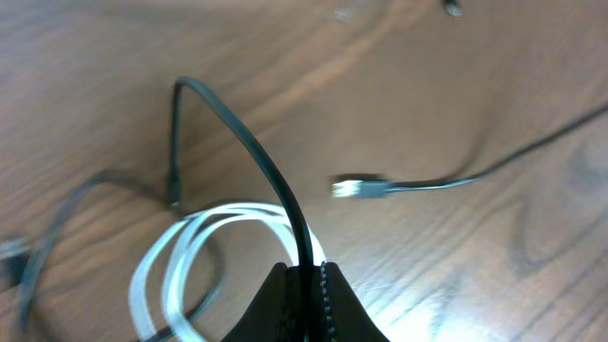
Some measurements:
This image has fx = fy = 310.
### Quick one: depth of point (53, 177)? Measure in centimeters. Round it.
23 cm or so.

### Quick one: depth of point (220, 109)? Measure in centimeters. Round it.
25 cm or so.

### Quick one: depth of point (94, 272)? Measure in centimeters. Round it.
22 cm or so.

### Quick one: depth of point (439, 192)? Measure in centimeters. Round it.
25 cm or so.

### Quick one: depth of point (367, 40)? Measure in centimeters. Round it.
27 cm or so.

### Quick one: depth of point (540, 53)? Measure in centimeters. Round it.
28 cm or so.

